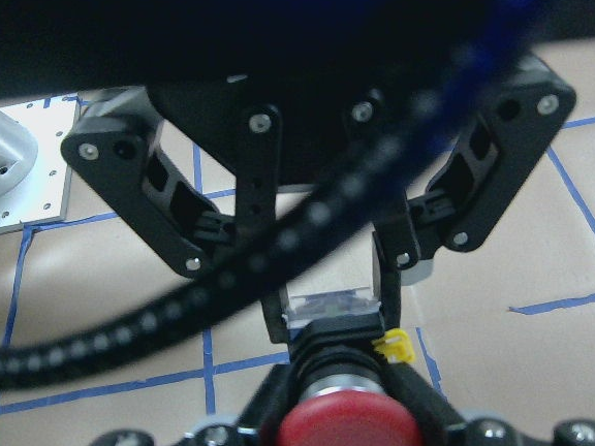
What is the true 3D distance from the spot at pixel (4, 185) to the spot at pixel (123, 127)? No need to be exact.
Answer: They're about 26 inches apart.
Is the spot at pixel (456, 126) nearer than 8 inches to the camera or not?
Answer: yep
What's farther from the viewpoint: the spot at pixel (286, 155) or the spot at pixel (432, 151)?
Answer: The spot at pixel (286, 155) is farther.
